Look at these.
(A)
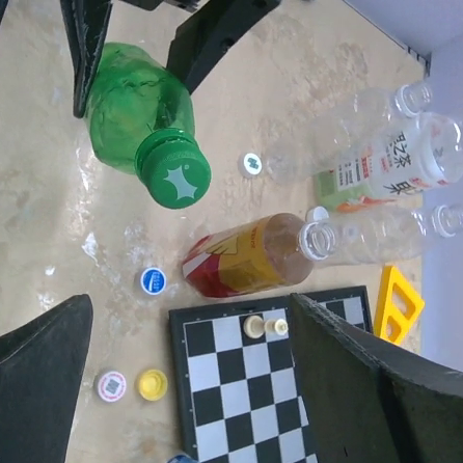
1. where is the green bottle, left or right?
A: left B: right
A: left
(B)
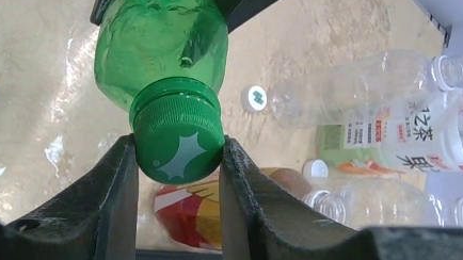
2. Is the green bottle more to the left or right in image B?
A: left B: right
A: left
